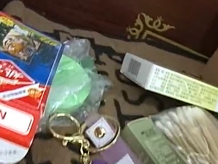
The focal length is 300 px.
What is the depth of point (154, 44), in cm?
34.5
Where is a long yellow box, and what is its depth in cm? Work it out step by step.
Location: (189, 85)
Endpoints: (182, 101), (192, 76)
Apparent size = √((192 − 182)² + (101 − 76)²) = 27 px
Physical size ≈ 2.2 cm
Depth = focal length × physical size ÷ apparent size = 300 × 2.2 ÷ 27 = 24.4 cm
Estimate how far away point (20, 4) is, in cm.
26.7
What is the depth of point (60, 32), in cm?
28.9
